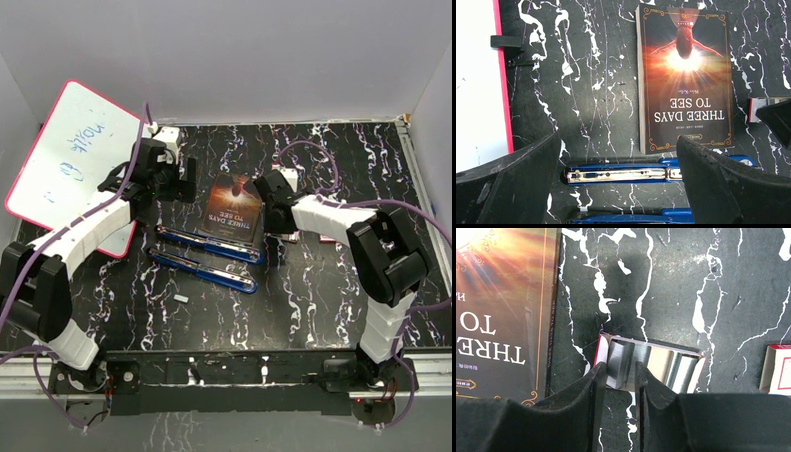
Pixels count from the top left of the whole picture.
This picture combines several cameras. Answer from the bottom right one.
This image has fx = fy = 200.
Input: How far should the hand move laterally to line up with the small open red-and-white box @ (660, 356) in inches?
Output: 1.2 inches to the right
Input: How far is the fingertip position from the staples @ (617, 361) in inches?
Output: 0.2 inches
